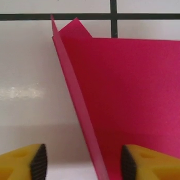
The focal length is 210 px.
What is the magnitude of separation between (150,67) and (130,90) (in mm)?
18

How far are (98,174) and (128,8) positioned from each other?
0.332ft

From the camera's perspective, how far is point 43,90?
0.119 metres

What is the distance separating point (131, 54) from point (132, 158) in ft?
0.206

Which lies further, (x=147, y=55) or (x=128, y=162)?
(x=147, y=55)

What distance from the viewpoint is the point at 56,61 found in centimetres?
11.9

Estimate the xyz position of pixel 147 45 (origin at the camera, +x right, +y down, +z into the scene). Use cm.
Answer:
(3.4, -2.7, 12.2)

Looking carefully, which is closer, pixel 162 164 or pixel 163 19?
pixel 162 164

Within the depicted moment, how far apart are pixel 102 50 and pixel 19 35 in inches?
1.92

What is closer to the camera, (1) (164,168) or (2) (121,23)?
(1) (164,168)

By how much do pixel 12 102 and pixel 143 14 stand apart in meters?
0.094

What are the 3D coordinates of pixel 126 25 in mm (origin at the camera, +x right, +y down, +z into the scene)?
(22, -39, 123)

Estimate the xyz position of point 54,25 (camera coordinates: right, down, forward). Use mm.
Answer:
(-21, -38, 117)

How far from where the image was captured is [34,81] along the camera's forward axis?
0.118 m

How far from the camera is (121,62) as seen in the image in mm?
119

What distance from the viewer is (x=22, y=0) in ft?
0.375

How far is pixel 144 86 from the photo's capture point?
4.78 inches

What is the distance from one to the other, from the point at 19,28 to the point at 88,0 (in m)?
0.044

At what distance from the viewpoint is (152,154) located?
8.2 cm

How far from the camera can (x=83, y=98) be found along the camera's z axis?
0.118 metres

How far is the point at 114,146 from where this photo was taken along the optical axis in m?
0.122
